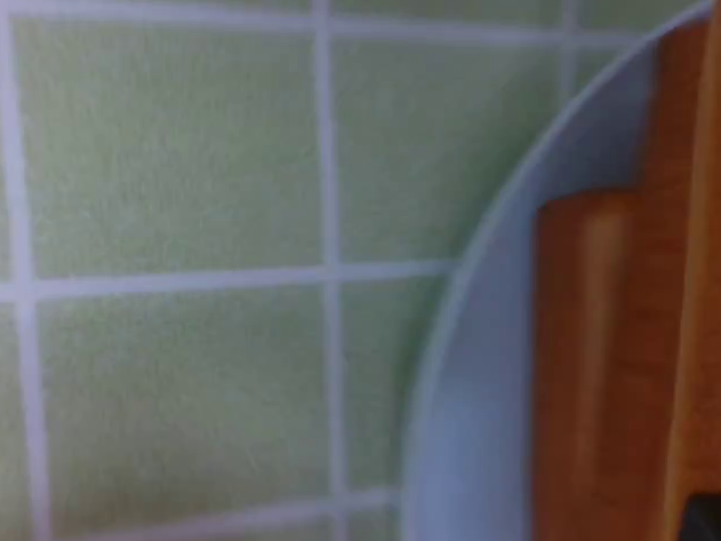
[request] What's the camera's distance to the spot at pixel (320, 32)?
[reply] Close to 17.9 cm.
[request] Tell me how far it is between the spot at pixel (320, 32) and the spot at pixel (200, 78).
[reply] Straight line: 2.3 cm.
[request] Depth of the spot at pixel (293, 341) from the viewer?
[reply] It's roughly 17.9 cm from the lens.
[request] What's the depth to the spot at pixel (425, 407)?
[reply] It's about 18.0 cm away.
